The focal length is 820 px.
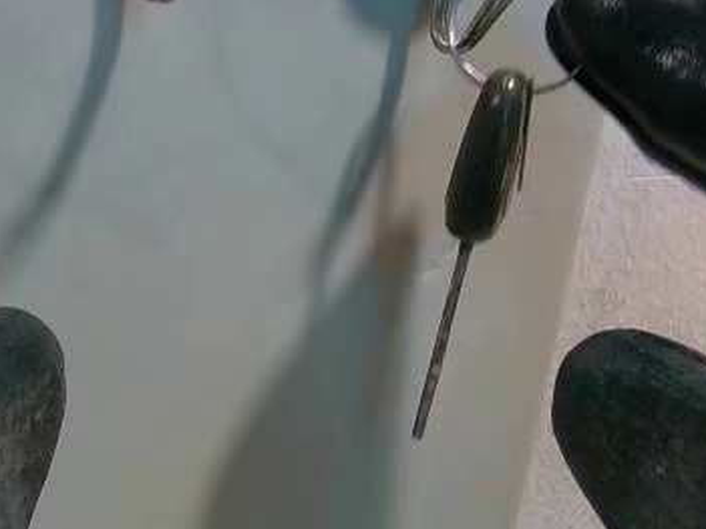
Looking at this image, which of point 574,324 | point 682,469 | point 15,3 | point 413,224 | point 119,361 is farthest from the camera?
point 574,324

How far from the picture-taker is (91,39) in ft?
0.439

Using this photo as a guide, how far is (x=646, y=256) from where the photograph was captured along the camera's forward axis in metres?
0.239

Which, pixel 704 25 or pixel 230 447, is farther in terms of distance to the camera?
pixel 230 447

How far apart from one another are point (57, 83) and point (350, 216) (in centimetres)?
6.5

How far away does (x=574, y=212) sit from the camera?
200 mm

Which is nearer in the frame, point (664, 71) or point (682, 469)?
point (682, 469)

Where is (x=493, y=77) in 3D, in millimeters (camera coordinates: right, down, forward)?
(27, -36, 162)

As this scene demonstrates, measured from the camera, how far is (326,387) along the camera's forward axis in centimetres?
17.8

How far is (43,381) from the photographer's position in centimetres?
8.6

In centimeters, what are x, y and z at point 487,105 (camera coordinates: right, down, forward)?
(2.5, -3.0, 16.1)

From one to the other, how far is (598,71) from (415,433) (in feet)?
0.293

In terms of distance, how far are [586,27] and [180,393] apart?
0.104 m

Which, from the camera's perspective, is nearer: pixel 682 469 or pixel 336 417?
pixel 682 469

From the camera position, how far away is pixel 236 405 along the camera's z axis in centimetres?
16.7

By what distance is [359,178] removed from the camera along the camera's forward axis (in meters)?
0.169

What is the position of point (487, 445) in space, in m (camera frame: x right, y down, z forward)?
(0.033, 0.045, 0.209)

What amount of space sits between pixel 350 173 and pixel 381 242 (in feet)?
0.057

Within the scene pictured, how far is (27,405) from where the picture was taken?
0.266ft

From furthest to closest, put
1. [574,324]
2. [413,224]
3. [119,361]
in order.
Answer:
[574,324] → [413,224] → [119,361]

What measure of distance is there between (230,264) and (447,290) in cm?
5.5

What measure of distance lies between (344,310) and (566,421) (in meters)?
0.078

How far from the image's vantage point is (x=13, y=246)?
135mm
